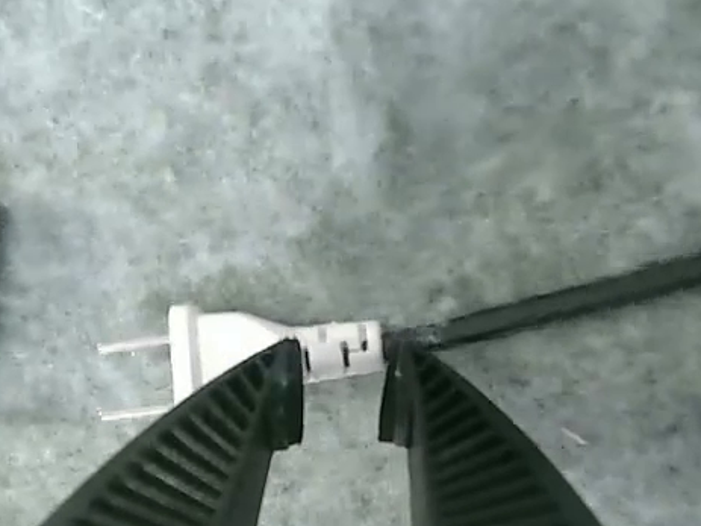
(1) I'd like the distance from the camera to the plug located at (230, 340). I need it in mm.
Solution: 132
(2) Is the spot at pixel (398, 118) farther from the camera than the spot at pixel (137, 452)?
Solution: Yes
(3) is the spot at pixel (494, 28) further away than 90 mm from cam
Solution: Yes
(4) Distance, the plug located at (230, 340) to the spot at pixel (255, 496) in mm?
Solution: 37
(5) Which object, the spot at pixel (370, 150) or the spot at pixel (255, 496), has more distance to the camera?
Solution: spot at pixel (370, 150)
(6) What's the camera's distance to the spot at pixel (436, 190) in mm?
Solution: 120
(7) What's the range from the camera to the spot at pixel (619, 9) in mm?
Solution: 109
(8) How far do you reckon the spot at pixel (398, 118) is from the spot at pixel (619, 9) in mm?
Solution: 39
